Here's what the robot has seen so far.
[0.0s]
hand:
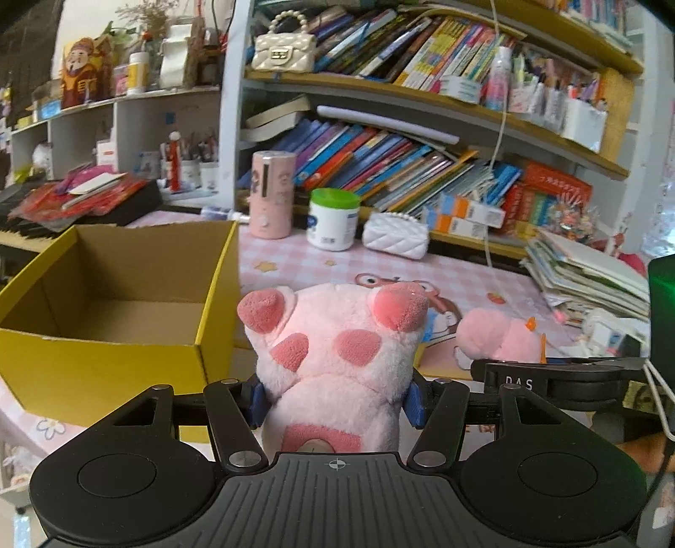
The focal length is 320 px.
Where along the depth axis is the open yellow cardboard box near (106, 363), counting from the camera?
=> approx. 17.4 cm
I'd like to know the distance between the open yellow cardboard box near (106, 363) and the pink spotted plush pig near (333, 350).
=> approx. 17.7 cm
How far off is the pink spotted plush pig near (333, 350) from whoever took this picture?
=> approx. 11.2 cm
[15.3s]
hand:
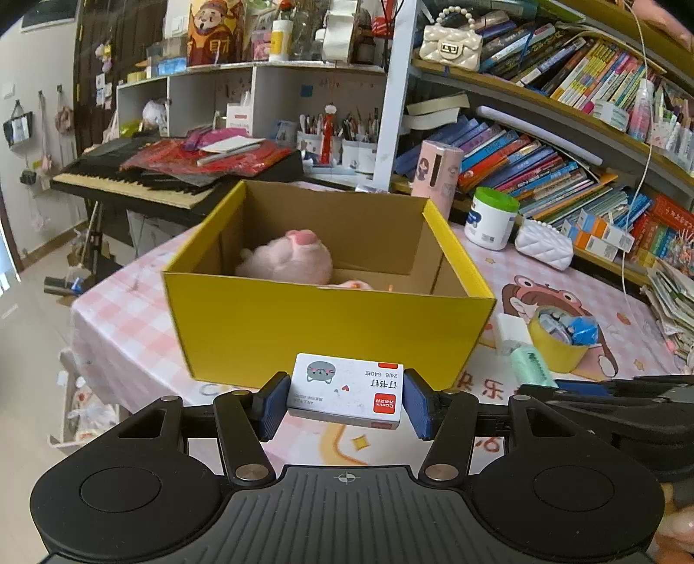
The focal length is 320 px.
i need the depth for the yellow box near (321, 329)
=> approx. 23.0 cm
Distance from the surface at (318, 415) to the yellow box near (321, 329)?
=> approx. 9.4 cm
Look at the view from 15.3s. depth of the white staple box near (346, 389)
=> approx. 14.4 cm
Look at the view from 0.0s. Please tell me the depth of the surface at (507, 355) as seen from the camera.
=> approx. 21.4 cm
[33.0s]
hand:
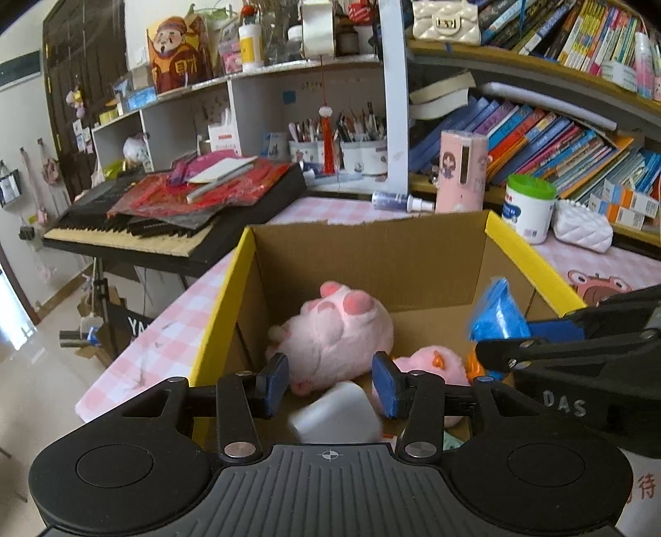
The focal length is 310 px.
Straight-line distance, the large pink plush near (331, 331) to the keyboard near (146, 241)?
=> approx. 48.9 cm
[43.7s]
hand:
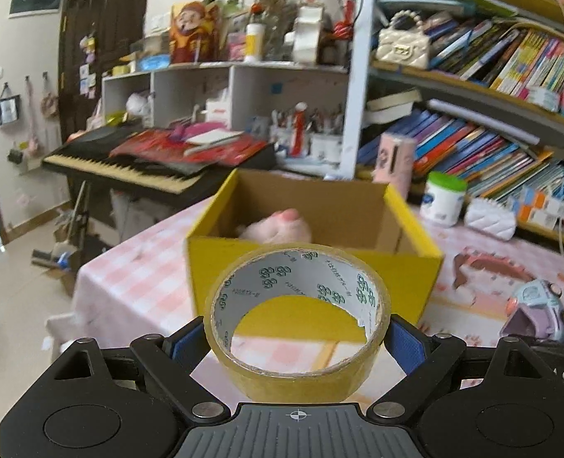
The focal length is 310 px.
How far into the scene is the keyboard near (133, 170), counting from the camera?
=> approx. 78.0 cm
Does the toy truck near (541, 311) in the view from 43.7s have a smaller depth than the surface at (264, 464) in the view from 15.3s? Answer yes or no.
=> no
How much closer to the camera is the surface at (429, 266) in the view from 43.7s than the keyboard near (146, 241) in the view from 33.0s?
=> 26.2 cm
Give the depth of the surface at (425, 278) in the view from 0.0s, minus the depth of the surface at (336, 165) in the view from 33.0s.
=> -22.3 cm
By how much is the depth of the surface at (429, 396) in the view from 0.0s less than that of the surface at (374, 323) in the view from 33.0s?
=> 12.8 cm
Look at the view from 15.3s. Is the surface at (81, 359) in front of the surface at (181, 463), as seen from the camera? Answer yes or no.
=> no
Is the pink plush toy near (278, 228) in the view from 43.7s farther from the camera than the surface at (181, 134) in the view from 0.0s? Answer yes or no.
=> no
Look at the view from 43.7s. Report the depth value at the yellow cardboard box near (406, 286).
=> approx. 27.9 cm
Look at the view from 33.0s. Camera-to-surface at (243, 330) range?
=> approx. 22.2 cm
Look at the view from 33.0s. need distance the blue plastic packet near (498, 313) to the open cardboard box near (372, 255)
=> approx. 15.1 cm
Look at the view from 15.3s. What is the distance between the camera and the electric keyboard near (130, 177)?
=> approx. 66.8 cm
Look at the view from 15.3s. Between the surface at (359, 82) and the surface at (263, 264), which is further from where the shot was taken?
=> the surface at (359, 82)
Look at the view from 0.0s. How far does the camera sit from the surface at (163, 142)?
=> approx. 85.4 cm
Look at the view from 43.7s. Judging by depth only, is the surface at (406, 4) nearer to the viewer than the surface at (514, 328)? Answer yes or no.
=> no
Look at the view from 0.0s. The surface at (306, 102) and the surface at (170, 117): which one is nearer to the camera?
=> the surface at (306, 102)
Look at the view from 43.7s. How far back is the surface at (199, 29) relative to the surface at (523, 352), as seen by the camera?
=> approx. 78.6 cm
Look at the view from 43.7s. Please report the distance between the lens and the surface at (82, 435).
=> approx. 4.2 cm
